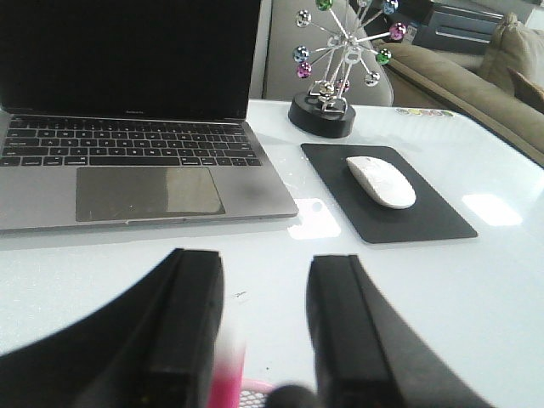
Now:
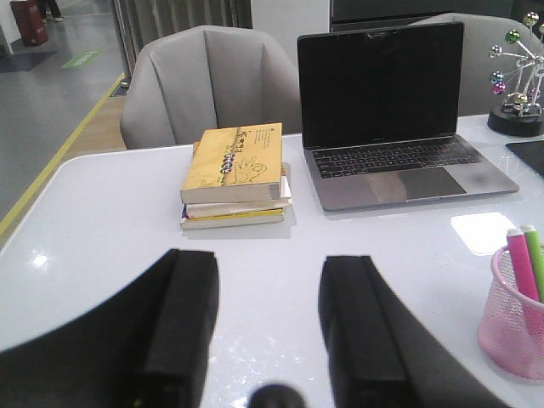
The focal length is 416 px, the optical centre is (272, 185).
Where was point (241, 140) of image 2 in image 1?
out of view
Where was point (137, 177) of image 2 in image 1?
out of view
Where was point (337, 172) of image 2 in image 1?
[33, 158]
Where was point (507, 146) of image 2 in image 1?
[301, 147]
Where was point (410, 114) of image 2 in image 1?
[183, 83]
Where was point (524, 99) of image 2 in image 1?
[331, 89]
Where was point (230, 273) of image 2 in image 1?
out of view
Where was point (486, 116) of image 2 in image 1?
[288, 104]
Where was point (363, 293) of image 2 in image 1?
on the gripper
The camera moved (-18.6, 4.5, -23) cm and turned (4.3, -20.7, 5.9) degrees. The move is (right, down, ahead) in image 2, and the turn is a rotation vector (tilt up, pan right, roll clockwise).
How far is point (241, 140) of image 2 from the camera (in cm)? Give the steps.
Match in image 1: out of view, so can't triangulate
Depth ~ 71.7 cm
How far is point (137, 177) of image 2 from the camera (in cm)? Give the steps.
Match in image 1: out of view, so can't triangulate
Depth ~ 76.7 cm
